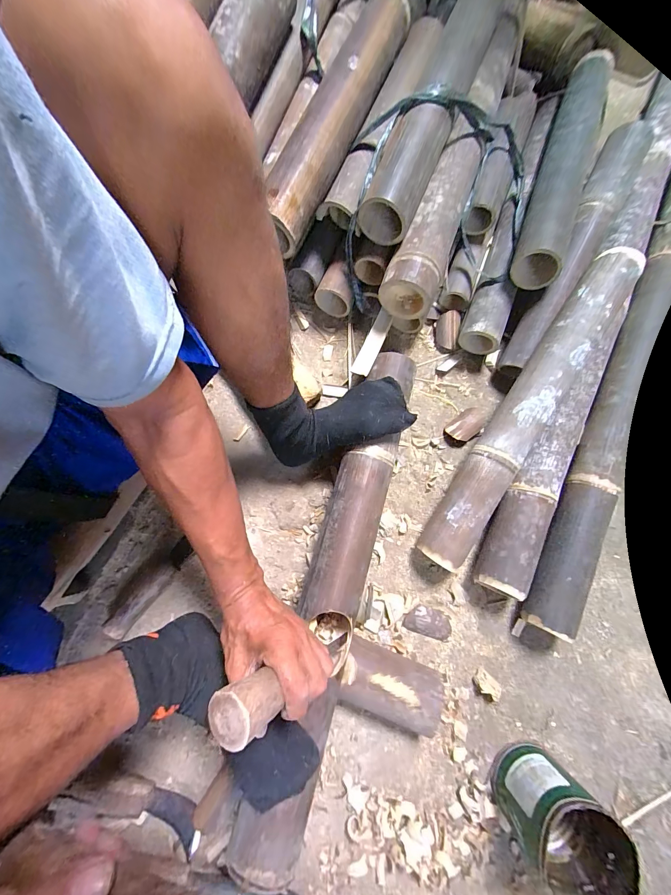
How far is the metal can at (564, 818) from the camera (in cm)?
39.5
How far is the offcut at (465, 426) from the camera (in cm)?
57.0
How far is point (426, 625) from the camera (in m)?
0.497
